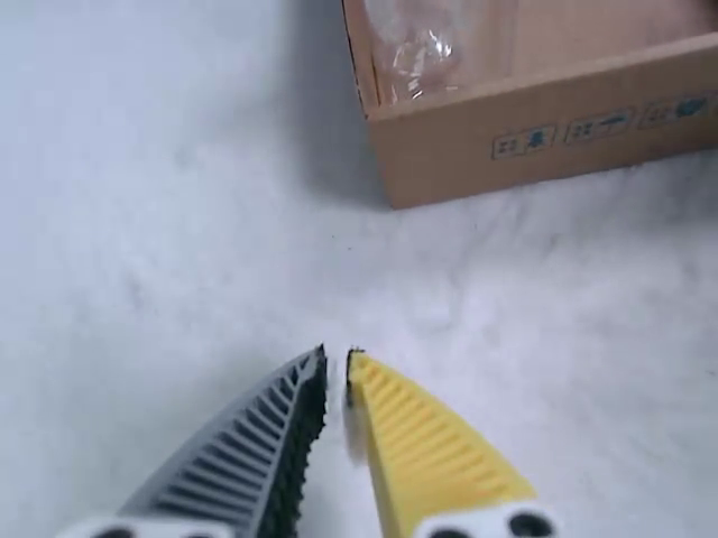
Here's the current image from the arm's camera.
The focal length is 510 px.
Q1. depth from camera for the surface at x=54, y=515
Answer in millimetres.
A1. about 168 millimetres

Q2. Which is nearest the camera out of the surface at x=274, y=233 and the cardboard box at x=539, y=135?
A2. the cardboard box at x=539, y=135

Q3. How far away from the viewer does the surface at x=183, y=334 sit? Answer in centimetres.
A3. about 18.0 centimetres

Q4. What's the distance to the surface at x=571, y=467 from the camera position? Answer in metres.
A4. about 0.141 metres

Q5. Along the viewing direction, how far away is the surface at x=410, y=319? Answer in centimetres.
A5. about 16.5 centimetres

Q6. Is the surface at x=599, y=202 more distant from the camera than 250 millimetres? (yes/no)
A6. no

